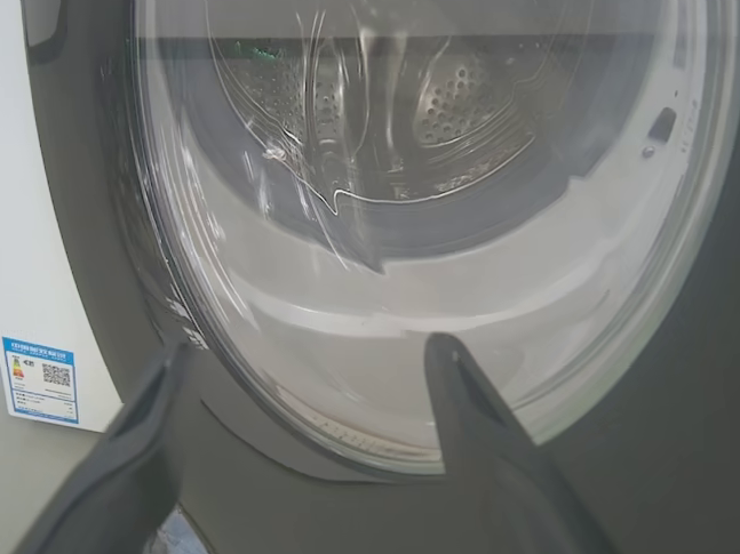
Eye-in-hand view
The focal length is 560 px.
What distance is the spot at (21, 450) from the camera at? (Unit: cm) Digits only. 54.9
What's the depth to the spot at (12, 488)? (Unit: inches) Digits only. 20.4
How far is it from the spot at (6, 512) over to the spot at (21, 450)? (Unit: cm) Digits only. 6.5
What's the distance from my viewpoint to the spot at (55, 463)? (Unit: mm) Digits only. 549
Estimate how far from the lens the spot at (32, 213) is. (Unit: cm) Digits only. 41.1
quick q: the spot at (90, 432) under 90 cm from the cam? Yes.
